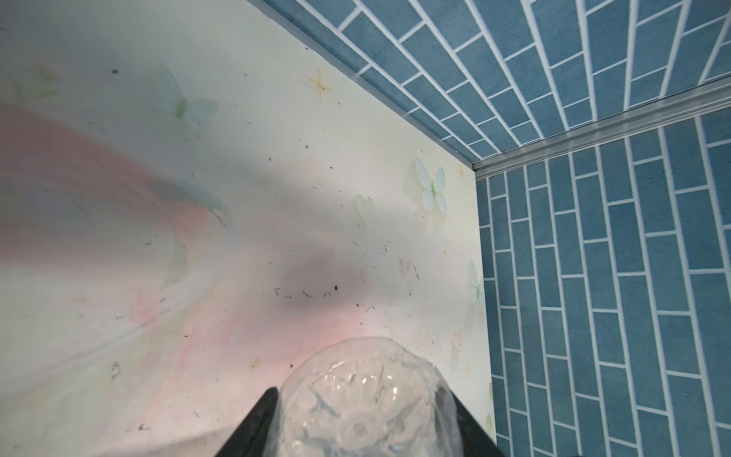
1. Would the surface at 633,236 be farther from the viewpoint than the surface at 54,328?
Yes
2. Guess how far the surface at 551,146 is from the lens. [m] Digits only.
0.546
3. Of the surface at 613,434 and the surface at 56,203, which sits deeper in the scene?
surface at 613,434
